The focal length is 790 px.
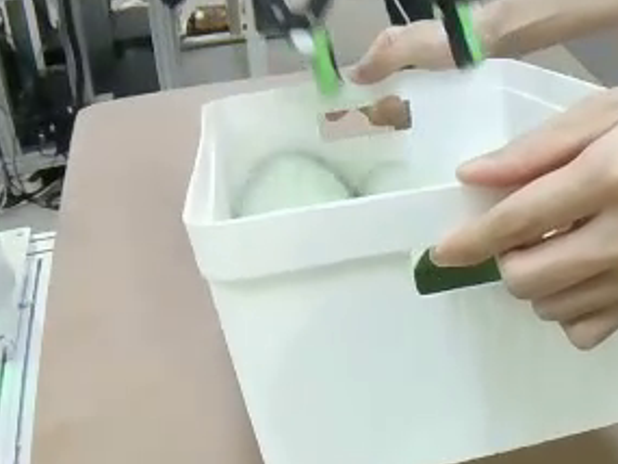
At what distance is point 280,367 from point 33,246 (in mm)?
795

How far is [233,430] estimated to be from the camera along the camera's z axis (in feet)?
1.994

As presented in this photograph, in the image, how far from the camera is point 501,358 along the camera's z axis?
0.384 meters

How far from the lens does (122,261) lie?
0.794 m

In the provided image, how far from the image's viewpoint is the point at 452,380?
38.5cm

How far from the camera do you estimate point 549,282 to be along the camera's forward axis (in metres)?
0.301

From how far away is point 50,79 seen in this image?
2.717 m

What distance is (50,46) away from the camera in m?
2.818

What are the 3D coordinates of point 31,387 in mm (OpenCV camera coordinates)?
(-329, 171, 858)

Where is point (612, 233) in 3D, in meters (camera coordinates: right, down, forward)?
(0.117, -0.001, 0.285)

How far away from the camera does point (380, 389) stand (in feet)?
1.254

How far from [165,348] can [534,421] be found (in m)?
0.381

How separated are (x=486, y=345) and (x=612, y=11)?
36.5cm

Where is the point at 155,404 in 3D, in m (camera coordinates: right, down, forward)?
(-0.133, 0.142, 0.635)

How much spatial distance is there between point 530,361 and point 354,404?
9.5 cm

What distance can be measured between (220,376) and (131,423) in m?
0.088

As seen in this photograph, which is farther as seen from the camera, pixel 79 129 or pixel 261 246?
pixel 79 129

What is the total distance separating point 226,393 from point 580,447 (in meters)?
0.294

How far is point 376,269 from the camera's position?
355mm
